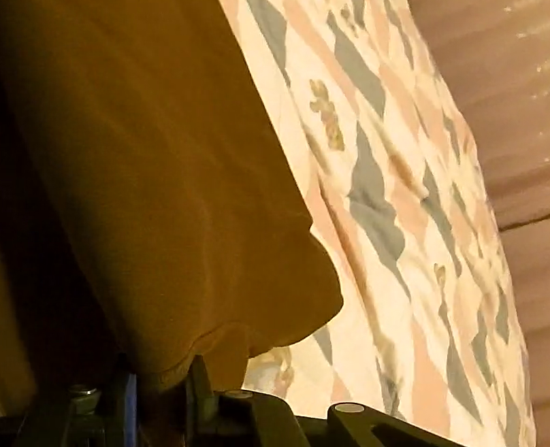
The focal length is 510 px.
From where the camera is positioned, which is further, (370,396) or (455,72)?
(455,72)

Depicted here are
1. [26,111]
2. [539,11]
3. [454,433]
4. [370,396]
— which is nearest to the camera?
[26,111]

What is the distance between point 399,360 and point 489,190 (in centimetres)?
150.3

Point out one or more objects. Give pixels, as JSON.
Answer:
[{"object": "bed", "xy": [361, 88]}, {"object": "brown garment", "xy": [116, 102]}]

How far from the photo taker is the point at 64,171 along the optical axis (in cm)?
13.7

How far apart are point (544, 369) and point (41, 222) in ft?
6.485

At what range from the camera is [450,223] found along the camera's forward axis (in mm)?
853

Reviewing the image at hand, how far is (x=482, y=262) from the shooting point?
992mm

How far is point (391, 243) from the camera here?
0.583m

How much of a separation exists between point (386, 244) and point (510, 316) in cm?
79.7

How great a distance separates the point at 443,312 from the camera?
68.6 centimetres

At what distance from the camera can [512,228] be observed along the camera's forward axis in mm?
1764

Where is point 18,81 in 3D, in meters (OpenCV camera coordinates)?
(-0.078, -0.046, 0.139)

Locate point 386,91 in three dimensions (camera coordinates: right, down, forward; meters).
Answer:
(0.179, -0.205, 0.764)

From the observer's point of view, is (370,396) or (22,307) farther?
(370,396)

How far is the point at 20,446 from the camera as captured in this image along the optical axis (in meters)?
0.065

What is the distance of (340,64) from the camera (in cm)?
64.2

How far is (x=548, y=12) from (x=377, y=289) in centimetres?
172.5
